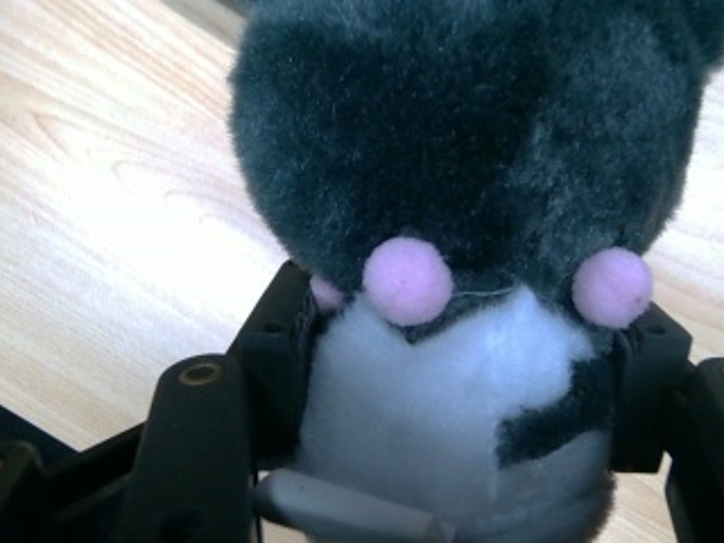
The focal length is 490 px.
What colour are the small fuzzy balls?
The small fuzzy balls are pink.
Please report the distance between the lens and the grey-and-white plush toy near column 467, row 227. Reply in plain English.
Its depth is about 6.8 cm.
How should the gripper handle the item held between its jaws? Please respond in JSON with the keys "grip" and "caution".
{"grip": "Hold the body gently but securely from both sides.", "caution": "Avoid squeezing too hard or pulling on the small attached balls."}
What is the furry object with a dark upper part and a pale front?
It is a plush toy.
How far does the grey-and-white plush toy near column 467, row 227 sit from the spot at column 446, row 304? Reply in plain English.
Estimated: 1.2 cm.
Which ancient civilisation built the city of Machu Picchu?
Machu Picchu was built by the Inca civilisation.
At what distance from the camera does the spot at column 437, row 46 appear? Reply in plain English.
I'd say 6.1 cm.
